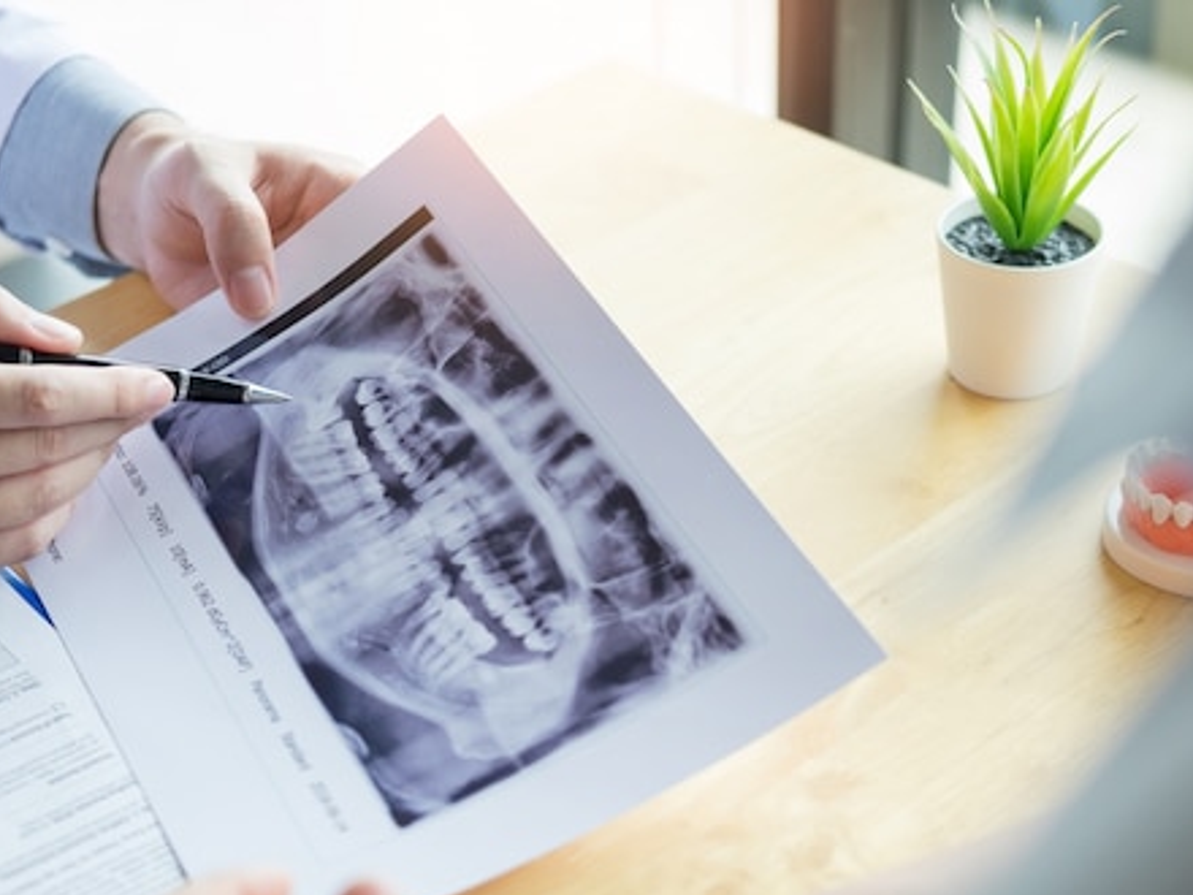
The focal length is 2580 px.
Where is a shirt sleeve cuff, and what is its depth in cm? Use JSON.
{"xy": [63, 161], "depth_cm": 104.8}
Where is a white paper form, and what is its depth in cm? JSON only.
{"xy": [429, 562], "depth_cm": 84.0}
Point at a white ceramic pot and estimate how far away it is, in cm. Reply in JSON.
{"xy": [1015, 315], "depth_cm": 90.5}
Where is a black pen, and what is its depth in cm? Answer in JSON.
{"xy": [61, 359], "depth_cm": 89.3}
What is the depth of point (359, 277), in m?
0.93
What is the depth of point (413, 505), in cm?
85.9
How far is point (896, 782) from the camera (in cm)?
78.8
